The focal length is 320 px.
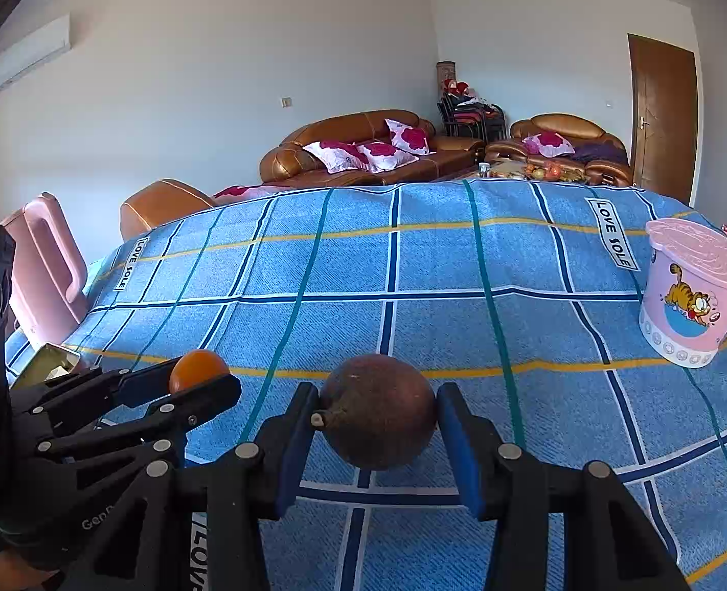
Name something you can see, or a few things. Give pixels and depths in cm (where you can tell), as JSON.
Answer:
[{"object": "brown round fruit", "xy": [377, 410], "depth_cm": 10.1}, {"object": "pink lidded tub", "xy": [694, 289]}, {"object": "wall air conditioner", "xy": [24, 57]}]

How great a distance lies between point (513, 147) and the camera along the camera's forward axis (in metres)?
2.628

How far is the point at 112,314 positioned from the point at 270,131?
8.123ft

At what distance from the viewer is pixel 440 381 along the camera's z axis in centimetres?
17.8

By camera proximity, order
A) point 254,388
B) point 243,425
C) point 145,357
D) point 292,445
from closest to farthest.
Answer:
point 292,445
point 243,425
point 254,388
point 145,357

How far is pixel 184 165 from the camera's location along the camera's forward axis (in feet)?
6.273

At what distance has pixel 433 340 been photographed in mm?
207

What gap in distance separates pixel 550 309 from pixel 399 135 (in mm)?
2876

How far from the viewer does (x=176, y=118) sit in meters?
1.723

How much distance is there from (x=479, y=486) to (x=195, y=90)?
8.694 ft

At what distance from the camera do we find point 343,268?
28.3 centimetres

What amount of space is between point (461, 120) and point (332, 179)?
225.0 cm

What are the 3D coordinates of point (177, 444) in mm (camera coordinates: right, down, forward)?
(-71, 55, 94)

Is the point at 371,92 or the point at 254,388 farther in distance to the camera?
the point at 371,92

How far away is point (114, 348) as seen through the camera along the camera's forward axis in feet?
0.860

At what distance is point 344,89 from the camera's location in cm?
262.7

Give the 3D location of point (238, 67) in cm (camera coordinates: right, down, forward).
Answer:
(-101.6, -183.9, 188.1)

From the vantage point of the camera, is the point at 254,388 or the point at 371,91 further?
the point at 371,91
